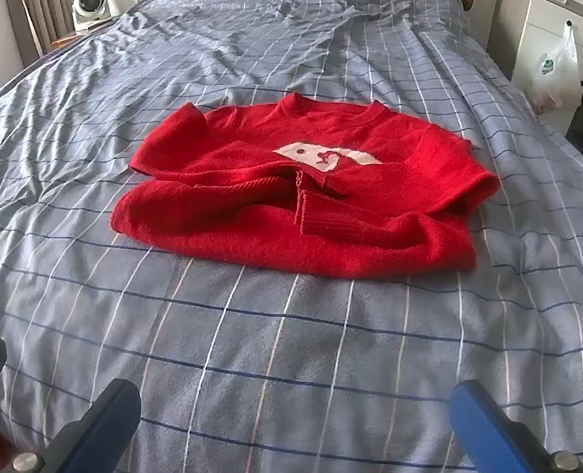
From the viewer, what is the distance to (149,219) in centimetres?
33.1

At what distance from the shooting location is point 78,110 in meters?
0.61

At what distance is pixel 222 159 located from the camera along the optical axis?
1.424 ft

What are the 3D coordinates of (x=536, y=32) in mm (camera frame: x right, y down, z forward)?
(1073, -951, 1165)

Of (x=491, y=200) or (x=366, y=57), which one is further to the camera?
(x=366, y=57)

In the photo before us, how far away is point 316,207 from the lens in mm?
314

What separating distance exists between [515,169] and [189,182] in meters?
0.42

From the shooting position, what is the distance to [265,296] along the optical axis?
1.007 ft

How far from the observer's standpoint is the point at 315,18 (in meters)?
1.10

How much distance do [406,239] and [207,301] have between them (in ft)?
0.59

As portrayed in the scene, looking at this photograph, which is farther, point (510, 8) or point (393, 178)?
point (510, 8)

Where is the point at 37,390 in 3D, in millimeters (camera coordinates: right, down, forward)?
(-243, 138, 262)

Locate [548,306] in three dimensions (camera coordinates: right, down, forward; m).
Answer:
(0.261, 0.064, 0.299)

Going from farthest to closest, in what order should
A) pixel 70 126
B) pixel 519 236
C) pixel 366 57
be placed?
pixel 366 57, pixel 70 126, pixel 519 236

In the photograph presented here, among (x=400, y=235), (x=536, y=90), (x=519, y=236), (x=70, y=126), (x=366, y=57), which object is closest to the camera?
(x=400, y=235)

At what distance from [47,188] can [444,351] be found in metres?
0.53

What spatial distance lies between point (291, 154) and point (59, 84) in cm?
73.7

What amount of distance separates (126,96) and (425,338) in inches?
26.19

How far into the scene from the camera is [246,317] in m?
0.29

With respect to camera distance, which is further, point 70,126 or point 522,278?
point 70,126

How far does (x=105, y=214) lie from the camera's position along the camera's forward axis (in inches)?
15.44

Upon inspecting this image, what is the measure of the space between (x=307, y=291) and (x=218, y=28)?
41.28 inches

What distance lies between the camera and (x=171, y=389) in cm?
25.9
